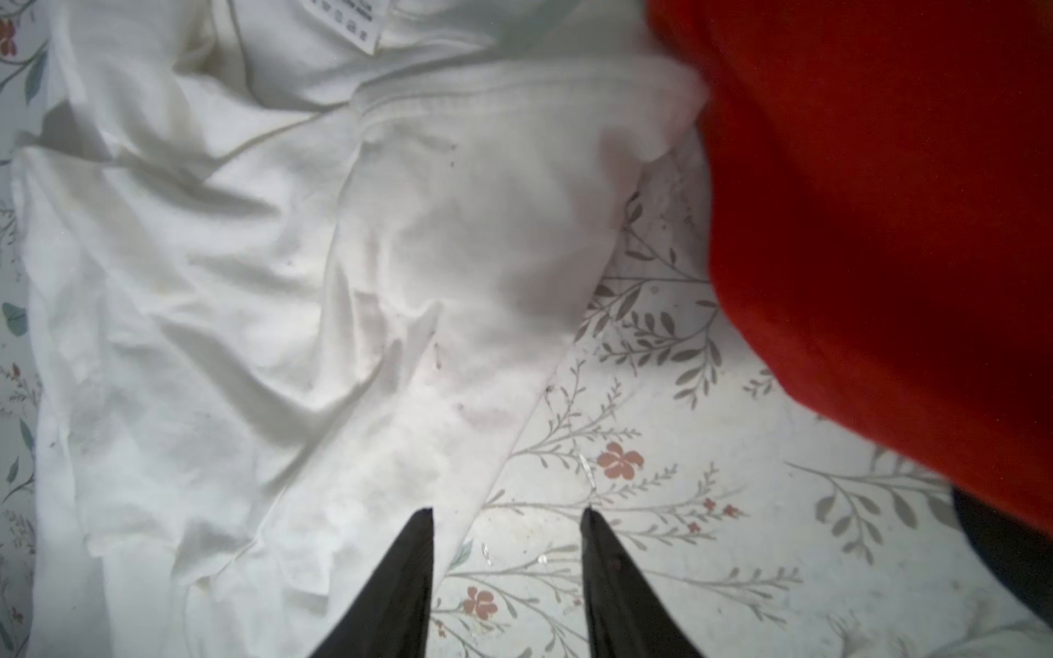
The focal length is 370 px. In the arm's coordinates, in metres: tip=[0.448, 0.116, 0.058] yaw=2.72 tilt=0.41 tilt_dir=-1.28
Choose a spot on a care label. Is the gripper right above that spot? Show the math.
Care label: at (360, 26)
Going straight down, the gripper lands at: (538, 442)
Offset right in the image ≈ -0.061 m
Offset up in the image ≈ 0.137 m
Image right, in the arm's axes = (cos(yaw), sin(yaw)) = (cos(2.72), sin(2.72)) = (-0.912, 0.409)
Image up, in the arm's axes = (-sin(yaw), cos(yaw)) = (-0.409, -0.912)
Move = offset right × image right + offset up × image up = -0.061 × (-0.912, 0.409) + 0.137 × (-0.409, -0.912) = (0.000, -0.150) m
Goal = tip + move = (0.448, 0.116) + (0.000, -0.150) = (0.448, -0.034) m
Distance to move = √(0.000² + (-0.150)²) = 0.150 m
Lined up (within 0.02 m)? 0.150 ≥ 0.02, so no
